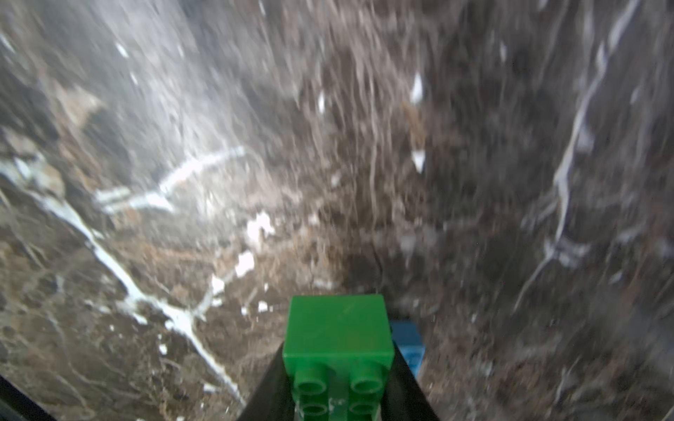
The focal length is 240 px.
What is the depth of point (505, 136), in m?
0.112
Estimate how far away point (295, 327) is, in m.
0.073
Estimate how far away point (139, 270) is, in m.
0.120
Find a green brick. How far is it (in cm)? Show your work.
Location: (338, 347)
Opposite edges: (283, 358), (393, 358)
Size in pixels = 393 - 283 = 110 px
Actual size ~ 3.1 cm
Distance = focal length * actual size / size in pixels = 240 * 3.1 / 110 = 6.8 cm
